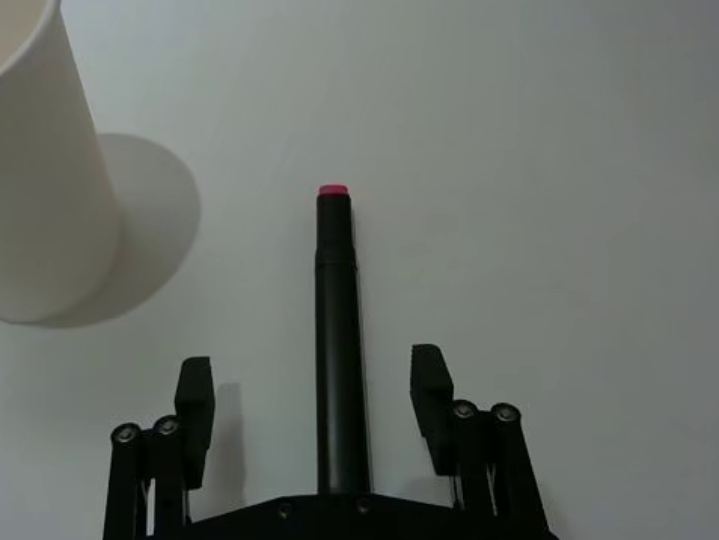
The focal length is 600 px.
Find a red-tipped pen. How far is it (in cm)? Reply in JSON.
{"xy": [339, 305], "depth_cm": 21.3}
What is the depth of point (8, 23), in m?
0.193
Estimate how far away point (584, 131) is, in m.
0.280
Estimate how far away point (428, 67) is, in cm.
30.5
